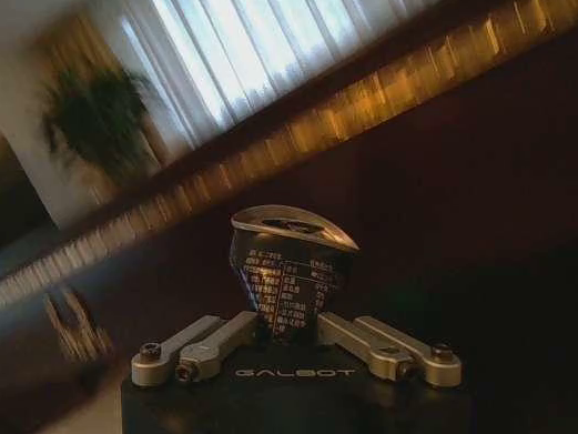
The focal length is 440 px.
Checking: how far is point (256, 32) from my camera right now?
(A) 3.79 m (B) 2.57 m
(B) 2.57 m
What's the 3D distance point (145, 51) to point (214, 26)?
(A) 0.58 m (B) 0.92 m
(A) 0.58 m
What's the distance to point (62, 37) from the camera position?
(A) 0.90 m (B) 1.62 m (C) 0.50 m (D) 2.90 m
(D) 2.90 m
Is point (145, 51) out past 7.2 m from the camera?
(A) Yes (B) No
(B) No
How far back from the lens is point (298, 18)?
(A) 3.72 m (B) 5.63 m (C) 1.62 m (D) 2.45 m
(D) 2.45 m
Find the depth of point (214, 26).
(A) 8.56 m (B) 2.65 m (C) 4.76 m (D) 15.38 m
(B) 2.65 m
